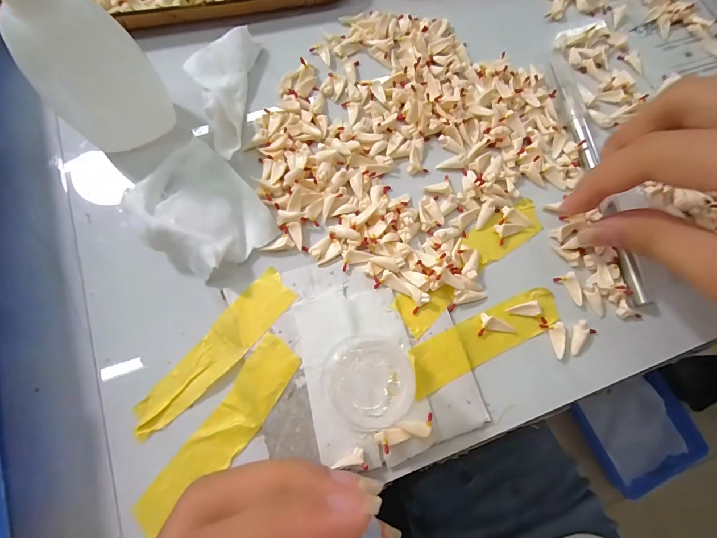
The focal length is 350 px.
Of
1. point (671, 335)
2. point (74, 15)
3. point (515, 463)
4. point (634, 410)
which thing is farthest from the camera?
point (634, 410)

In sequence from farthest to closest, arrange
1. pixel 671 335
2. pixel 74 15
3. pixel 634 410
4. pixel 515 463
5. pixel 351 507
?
1. pixel 634 410
2. pixel 515 463
3. pixel 671 335
4. pixel 74 15
5. pixel 351 507

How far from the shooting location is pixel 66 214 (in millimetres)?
172

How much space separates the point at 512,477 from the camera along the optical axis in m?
0.294

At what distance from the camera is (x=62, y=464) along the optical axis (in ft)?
0.438

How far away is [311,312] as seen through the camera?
158mm

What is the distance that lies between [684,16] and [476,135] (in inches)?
6.69

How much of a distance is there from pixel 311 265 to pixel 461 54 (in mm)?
156

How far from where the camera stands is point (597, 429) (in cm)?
82.0

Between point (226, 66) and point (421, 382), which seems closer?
point (421, 382)

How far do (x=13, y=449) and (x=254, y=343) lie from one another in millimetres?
87

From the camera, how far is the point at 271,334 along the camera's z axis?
0.506 feet

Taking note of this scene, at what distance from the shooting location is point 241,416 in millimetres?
146

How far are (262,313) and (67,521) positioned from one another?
101 millimetres

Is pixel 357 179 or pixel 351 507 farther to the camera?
pixel 357 179

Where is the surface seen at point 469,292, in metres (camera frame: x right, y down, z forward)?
(0.052, 0.011, 0.165)

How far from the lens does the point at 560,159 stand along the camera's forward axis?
0.190m

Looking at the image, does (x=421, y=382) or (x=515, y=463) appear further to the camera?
(x=515, y=463)

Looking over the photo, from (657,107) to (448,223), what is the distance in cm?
9.1

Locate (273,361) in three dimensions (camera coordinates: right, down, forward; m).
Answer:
(-0.036, 0.040, 0.151)

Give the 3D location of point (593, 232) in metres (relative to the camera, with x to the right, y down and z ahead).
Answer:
(0.106, -0.017, 0.160)

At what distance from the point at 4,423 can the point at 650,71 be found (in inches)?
14.10

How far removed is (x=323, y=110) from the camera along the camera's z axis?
0.193m
